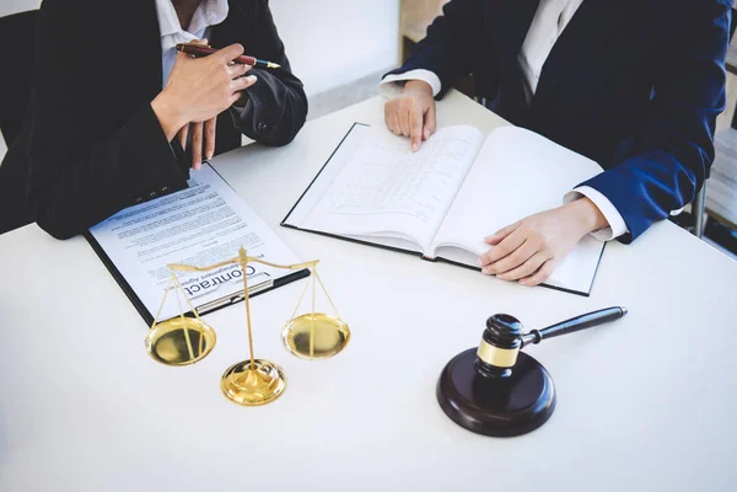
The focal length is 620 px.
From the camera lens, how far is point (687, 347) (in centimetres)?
92

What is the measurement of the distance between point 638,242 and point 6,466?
102 centimetres

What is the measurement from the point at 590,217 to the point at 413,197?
31 centimetres

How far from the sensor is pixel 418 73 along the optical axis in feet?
4.90

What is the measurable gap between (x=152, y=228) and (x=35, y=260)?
194 millimetres

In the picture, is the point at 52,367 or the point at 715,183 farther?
the point at 715,183

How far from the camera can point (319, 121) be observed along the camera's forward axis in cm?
144

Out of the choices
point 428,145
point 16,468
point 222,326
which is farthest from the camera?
point 428,145

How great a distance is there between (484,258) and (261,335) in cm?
38

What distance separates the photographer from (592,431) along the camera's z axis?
2.64 feet

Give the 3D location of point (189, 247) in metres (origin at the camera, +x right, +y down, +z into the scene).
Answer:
(-0.30, 0.00, 1.05)

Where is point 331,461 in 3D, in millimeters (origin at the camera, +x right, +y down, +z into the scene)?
(-46, 264, 762)

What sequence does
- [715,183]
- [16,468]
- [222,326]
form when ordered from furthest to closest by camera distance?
[715,183], [222,326], [16,468]

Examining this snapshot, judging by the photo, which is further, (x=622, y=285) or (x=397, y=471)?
(x=622, y=285)

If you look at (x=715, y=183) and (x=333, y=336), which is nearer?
(x=333, y=336)

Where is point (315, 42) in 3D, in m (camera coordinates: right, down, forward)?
(-0.24, -0.90, 2.76)

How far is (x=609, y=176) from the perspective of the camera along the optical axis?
1.13 metres

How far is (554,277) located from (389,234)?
0.28 m

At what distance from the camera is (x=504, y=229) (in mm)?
1035

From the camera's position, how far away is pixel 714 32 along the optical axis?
121cm

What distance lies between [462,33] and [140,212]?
0.98 meters

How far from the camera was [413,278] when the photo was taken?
102 centimetres

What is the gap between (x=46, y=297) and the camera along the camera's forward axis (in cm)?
97
